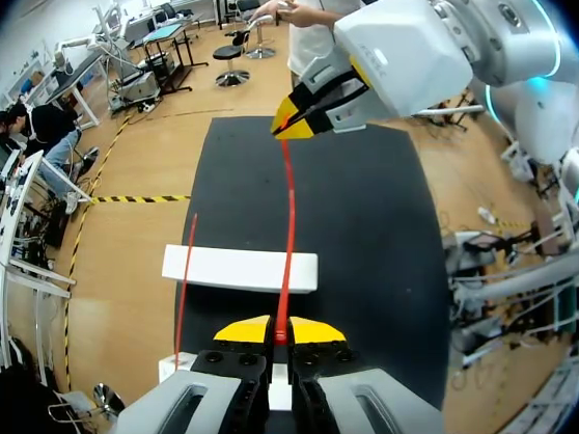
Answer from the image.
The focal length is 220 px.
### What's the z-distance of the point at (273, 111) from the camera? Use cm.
175.5 cm

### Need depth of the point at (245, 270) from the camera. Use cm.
35.5 cm

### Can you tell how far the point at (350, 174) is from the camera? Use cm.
57.8 cm

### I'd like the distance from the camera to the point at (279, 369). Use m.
0.345 m

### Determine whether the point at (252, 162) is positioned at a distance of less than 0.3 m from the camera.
no

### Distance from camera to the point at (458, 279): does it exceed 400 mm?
yes

